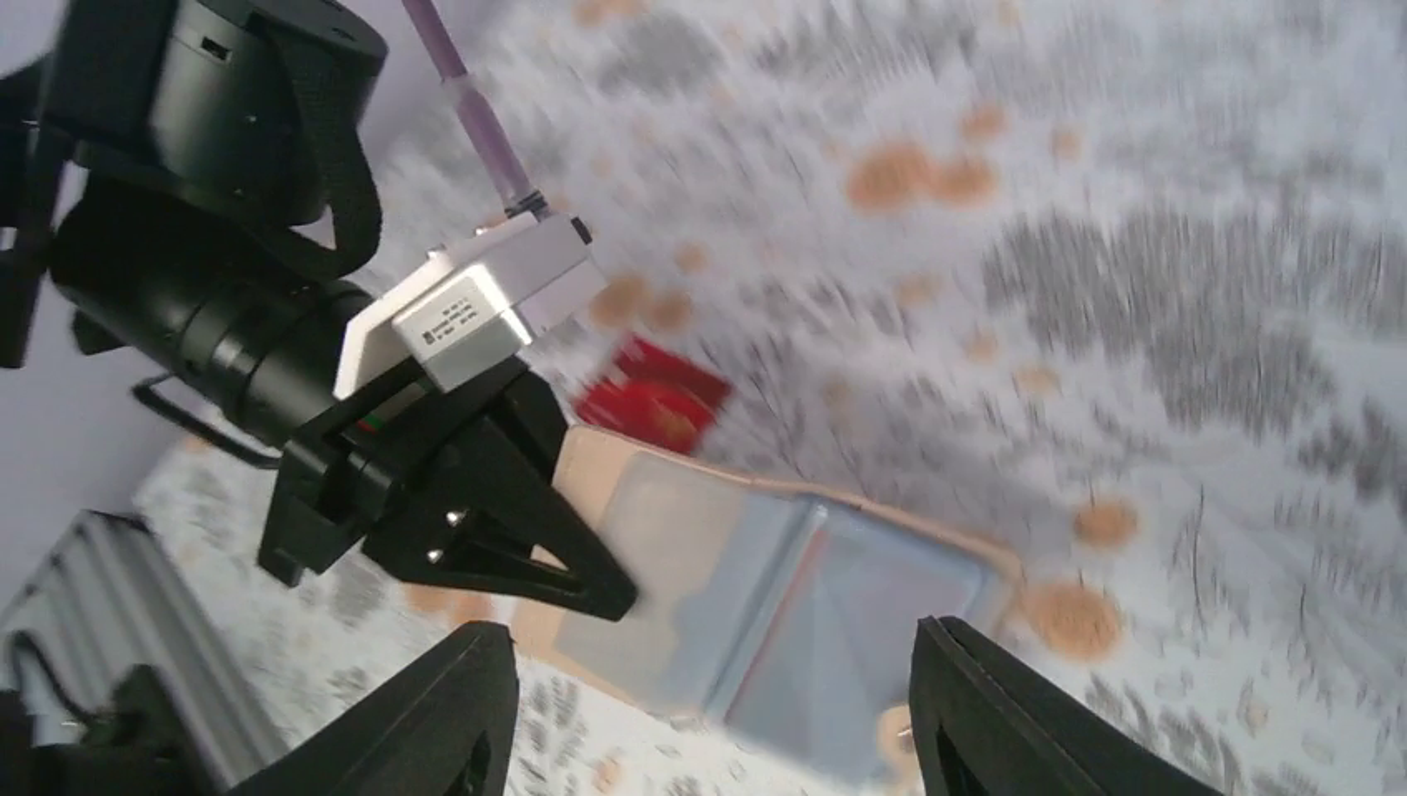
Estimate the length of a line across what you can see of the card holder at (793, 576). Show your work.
Real size ≈ 8.7 cm
Opposite edges: (723, 727), (800, 484)
Size in the image = √((800 - 723)² + (727 - 484)²) = 255 px
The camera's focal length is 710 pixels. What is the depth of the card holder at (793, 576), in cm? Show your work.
Distance = focal length × real size / size in the image = 710 × 8.7 / 255 = 24.2 cm
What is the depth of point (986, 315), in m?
0.33
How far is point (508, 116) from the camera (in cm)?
59.1
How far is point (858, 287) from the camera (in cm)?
36.6
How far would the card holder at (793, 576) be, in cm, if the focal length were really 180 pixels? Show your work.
Distance = focal length × real size / size in the image = 180 × 8.7 / 255 = 6.1 cm
